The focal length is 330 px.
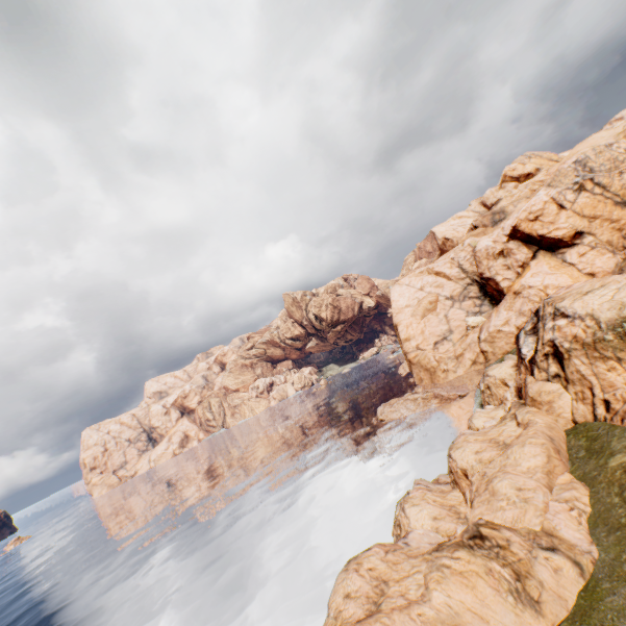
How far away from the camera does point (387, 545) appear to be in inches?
642

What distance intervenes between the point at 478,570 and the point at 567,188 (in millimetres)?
58475

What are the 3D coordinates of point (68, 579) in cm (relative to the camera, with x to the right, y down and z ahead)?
(-3410, 3717, 4626)

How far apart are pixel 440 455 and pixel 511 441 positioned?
11.9 metres

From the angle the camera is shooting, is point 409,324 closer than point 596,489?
No

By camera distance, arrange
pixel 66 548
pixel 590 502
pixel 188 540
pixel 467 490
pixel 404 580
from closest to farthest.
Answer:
pixel 404 580, pixel 590 502, pixel 467 490, pixel 188 540, pixel 66 548

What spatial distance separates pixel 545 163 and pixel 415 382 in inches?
2261

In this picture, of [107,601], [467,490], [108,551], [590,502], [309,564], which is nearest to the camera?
[590,502]

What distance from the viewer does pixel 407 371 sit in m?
78.5

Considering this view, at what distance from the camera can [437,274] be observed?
220 feet

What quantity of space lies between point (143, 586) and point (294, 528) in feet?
56.4

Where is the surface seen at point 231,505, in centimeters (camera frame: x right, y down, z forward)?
(-1083, 2568, 4435)

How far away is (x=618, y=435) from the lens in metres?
17.3

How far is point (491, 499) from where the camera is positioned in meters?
16.3

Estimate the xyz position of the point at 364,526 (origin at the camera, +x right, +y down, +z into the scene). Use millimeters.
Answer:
(3857, 16219, 25375)

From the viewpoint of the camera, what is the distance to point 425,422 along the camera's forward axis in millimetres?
40791

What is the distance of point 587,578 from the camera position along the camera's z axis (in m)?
12.1

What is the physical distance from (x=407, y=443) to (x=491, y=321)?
89.6 feet

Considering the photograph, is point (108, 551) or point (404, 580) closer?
point (404, 580)

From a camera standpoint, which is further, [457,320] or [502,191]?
[502,191]

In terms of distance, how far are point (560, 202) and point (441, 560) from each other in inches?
2244

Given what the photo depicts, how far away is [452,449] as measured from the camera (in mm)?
23572

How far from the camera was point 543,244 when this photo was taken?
174 feet
